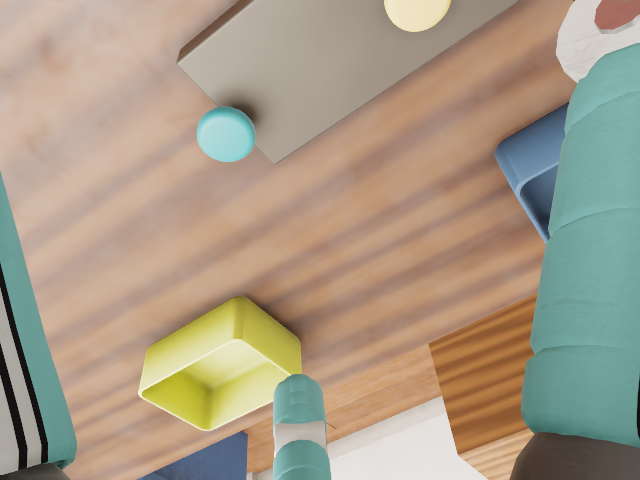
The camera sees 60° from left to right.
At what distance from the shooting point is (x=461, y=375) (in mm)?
1300

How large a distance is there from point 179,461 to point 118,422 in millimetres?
1493

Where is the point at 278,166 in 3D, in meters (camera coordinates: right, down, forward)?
(-0.029, -0.052, 0.390)

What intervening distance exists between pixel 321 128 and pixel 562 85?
0.530ft

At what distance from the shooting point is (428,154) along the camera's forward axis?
0.392 metres

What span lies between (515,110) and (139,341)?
373 mm

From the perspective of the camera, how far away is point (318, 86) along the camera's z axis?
0.330 m

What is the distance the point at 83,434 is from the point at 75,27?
1.504 ft

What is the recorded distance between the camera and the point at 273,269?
458 mm

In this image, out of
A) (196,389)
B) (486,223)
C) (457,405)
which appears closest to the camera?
(486,223)

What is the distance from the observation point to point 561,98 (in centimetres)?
36.9

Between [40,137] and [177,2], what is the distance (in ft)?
0.435

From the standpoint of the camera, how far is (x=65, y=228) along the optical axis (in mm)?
414

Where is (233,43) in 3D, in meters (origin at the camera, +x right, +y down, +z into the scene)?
(-0.048, -0.110, 0.310)

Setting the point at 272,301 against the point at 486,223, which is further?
the point at 272,301

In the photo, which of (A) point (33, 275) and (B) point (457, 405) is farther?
(B) point (457, 405)

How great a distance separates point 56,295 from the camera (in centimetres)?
46.1

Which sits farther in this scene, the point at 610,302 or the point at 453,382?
the point at 453,382

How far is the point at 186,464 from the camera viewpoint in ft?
6.442

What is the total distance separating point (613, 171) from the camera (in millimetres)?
51

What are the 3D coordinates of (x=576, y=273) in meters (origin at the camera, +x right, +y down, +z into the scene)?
(0.023, 0.003, 0.049)

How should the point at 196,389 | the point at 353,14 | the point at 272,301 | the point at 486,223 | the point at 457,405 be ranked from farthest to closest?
the point at 457,405
the point at 196,389
the point at 272,301
the point at 486,223
the point at 353,14

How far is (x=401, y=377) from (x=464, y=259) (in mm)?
1746
